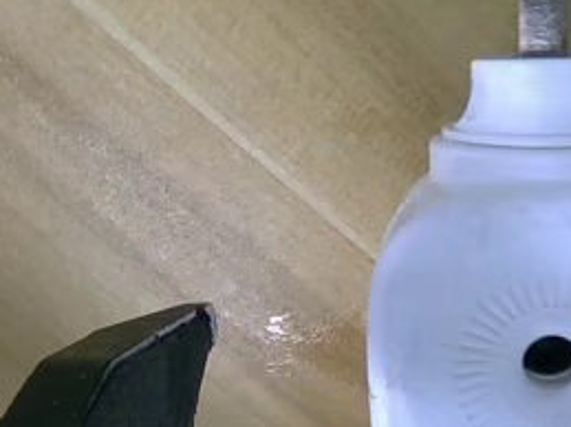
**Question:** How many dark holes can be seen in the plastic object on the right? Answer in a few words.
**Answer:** Just one

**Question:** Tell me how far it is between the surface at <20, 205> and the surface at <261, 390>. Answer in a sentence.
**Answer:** The distance of the surface at <20, 205> from the surface at <261, 390> is about 54 mm.

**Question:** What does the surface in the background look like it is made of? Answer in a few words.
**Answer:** Wood, with visible grain

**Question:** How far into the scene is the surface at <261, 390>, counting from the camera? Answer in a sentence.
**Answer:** The distance between the lens and the surface at <261, 390> is 160 mm.

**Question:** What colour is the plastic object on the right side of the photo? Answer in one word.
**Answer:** White

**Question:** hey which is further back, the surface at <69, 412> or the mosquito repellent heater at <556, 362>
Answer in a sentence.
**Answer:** In this photo, of the surface at <69, 412> and the mosquito repellent heater at <556, 362>, the more distant one is the mosquito repellent heater at <556, 362>.

